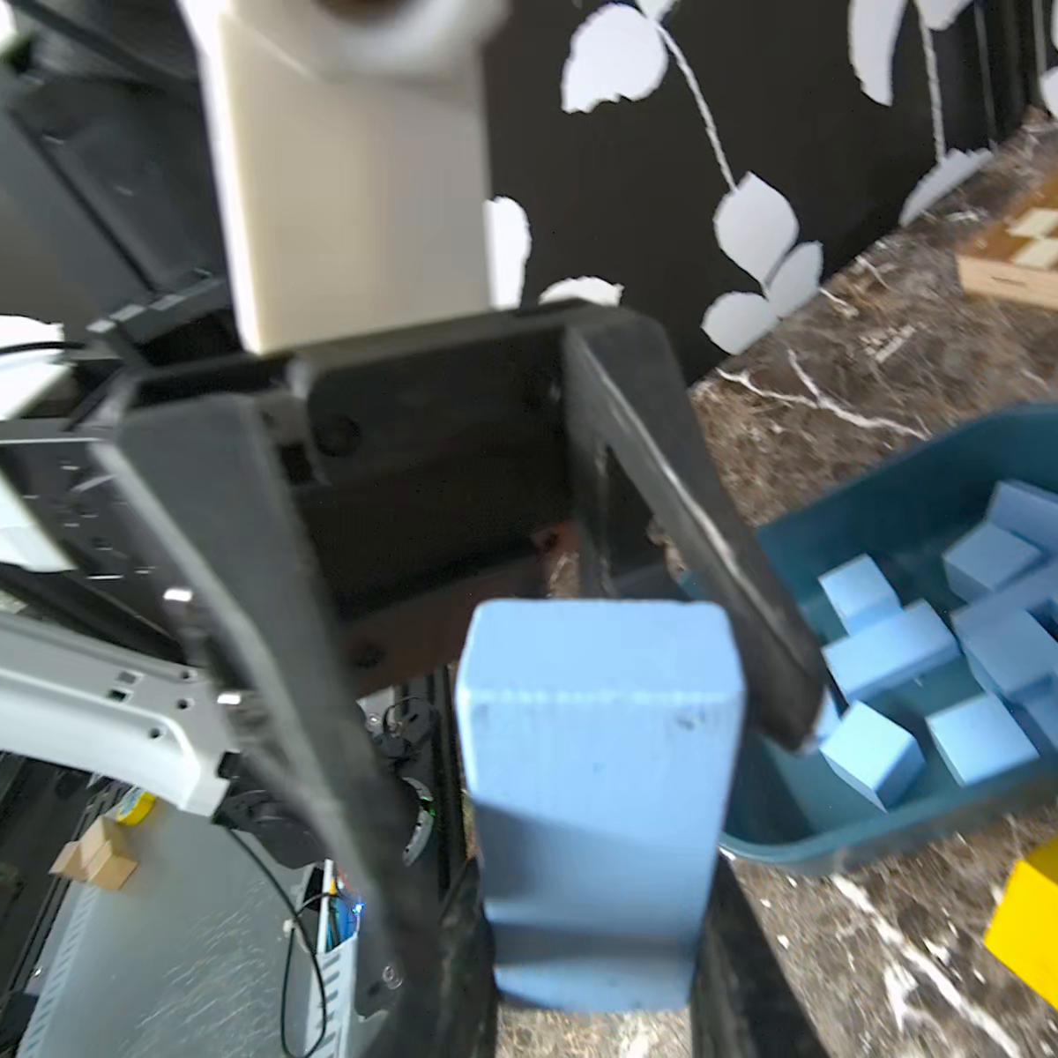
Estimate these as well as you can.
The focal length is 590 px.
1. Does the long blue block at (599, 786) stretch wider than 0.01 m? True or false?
true
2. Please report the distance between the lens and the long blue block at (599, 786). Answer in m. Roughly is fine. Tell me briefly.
Measured from the camera, the long blue block at (599, 786) is 0.07 m away.
